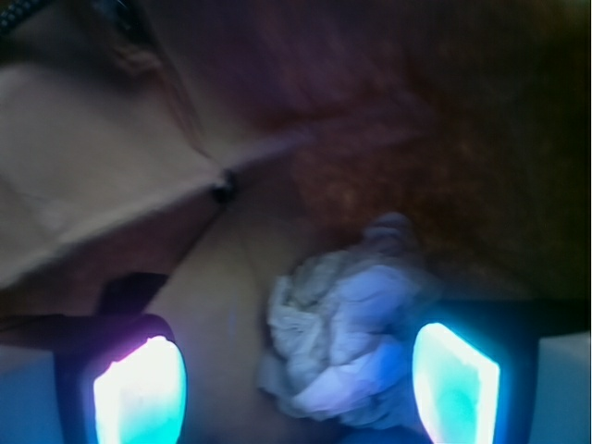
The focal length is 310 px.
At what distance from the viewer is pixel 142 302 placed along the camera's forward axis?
106 mm

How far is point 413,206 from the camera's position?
0.106 meters

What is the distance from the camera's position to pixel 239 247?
120 mm

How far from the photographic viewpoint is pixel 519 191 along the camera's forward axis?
0.085m

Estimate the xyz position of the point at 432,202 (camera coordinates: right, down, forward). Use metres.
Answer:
(0.051, -0.008, 0.102)

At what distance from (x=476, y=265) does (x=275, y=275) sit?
73mm

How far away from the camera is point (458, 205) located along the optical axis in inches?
3.87

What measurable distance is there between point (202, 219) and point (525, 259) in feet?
0.380

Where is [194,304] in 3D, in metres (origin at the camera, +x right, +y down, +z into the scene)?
(-0.031, 0.028, 0.109)

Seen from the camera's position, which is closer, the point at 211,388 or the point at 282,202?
the point at 211,388

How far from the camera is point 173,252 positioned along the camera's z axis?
0.380 feet

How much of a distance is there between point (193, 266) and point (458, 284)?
0.324 ft

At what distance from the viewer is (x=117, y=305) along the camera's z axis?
10.2cm

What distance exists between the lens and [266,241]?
0.121 metres

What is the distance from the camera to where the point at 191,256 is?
118 millimetres

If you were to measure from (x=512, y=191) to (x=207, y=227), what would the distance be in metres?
0.105

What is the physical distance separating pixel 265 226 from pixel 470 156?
0.075 meters

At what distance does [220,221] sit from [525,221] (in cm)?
10.6

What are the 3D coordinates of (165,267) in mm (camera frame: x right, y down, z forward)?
(-44, 15, 114)
